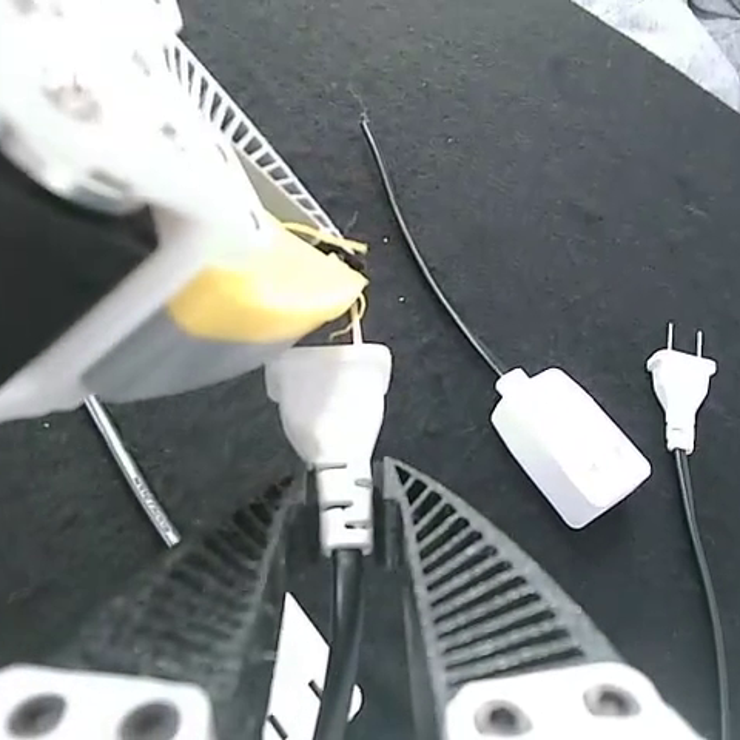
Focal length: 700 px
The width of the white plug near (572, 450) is 0.03 m.
